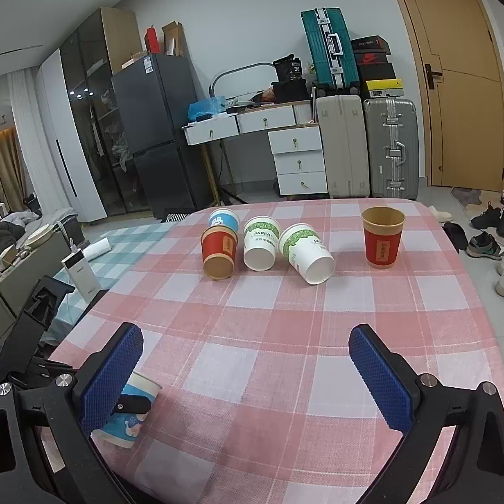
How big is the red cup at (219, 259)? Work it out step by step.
Actual size ≈ 10.4 cm
Opposite edges: (219, 225), (219, 279)
Size in the image = 279 − 225 = 54 px
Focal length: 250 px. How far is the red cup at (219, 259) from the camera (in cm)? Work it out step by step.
Depth = focal length × actual size ÷ size in the image = 250 × 10.4 ÷ 54 = 48.1 cm
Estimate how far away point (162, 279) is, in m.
0.502
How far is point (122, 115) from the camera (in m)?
1.860
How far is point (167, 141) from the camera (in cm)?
188.9
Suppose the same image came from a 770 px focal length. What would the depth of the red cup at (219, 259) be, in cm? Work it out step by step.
Depth = focal length × actual size ÷ size in the image = 770 × 10.4 ÷ 54 = 148.3 cm
